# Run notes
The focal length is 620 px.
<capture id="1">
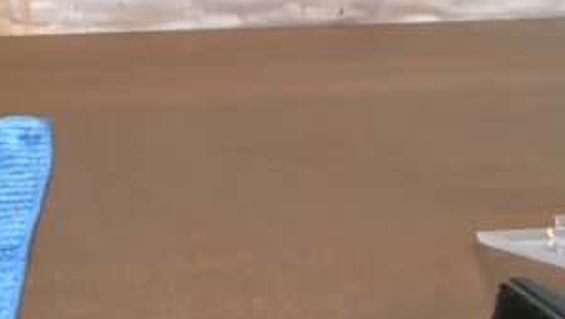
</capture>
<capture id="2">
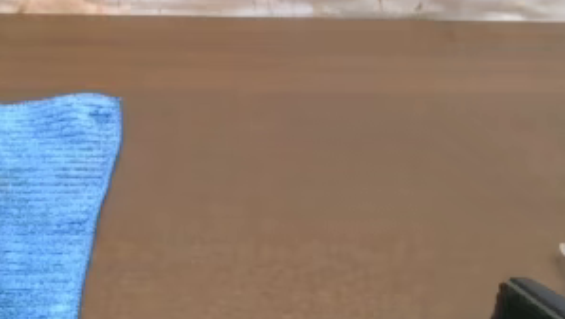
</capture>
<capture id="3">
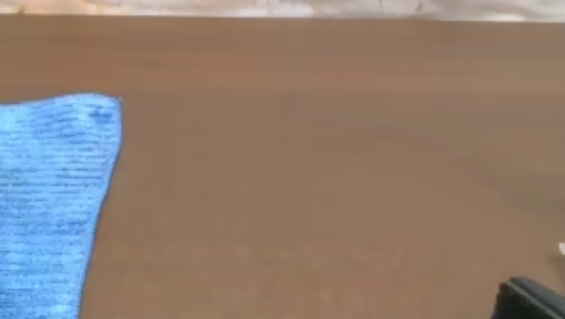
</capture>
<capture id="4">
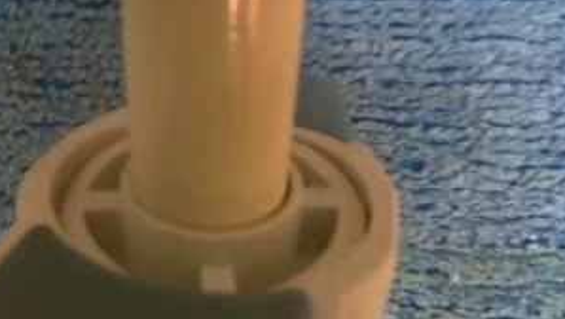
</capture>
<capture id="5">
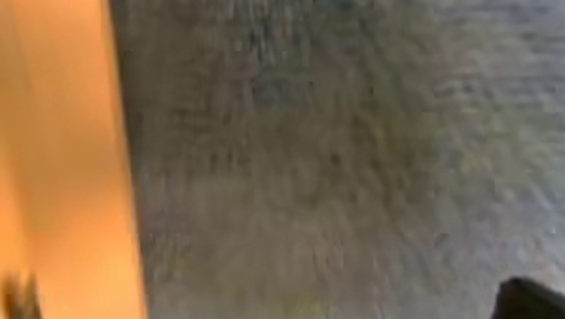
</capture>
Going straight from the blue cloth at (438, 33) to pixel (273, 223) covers 4.6 centimetres.
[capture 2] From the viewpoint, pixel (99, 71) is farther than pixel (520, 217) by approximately 9.8 centimetres.
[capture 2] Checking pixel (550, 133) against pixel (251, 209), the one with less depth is pixel (251, 209).
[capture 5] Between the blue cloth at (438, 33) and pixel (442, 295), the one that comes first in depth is the blue cloth at (438, 33).
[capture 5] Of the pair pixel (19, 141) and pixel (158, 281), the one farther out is pixel (158, 281).
